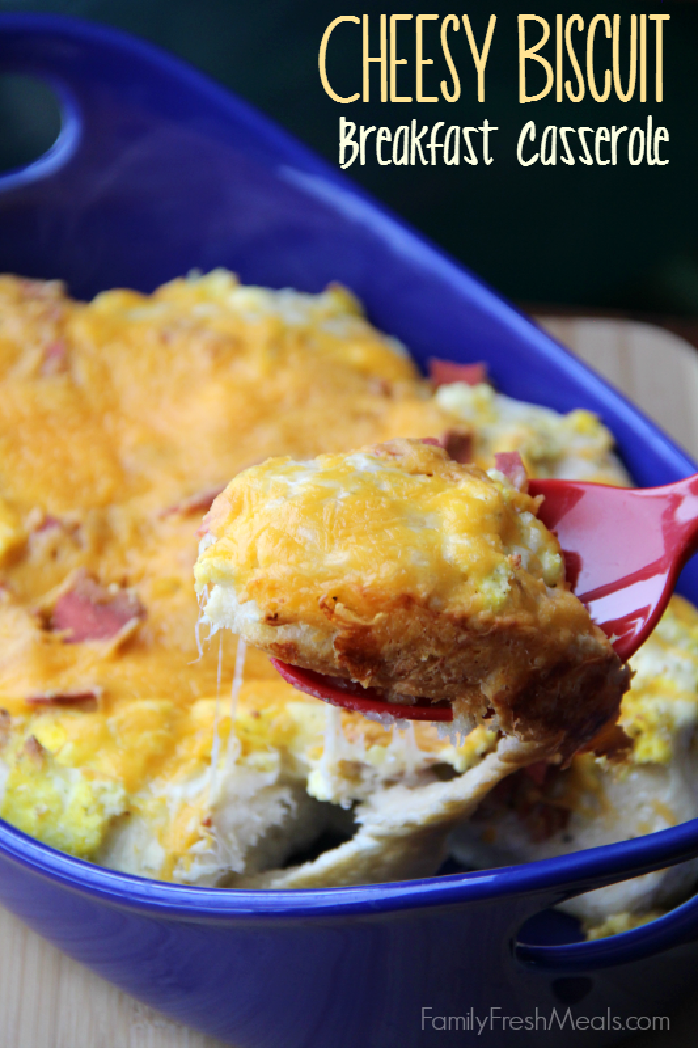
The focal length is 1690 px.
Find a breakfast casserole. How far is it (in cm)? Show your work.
Position in the image: (411, 588)
Edges: (215, 502), (627, 679)
Size in pixels = sqrt((627 - 215)**2 + (679 - 502)**2) = 448 px
Real size ~ 7.1 cm
Depth = focal length * real size / size in pixels = 1690 * 7.1 / 448 = 26.8 cm
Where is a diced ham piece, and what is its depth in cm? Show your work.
Position in the image: (94, 611)
Edges: (51, 617), (142, 604)
Size in pixels = sqrt((142 - 51)**2 + (617 - 604)**2) = 92 px
Real size ~ 1.8 cm
Depth = focal length * real size / size in pixels = 1690 * 1.8 / 92 = 33.1 cm
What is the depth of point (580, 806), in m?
0.325
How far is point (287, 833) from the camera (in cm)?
32.6
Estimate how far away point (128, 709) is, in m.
0.318
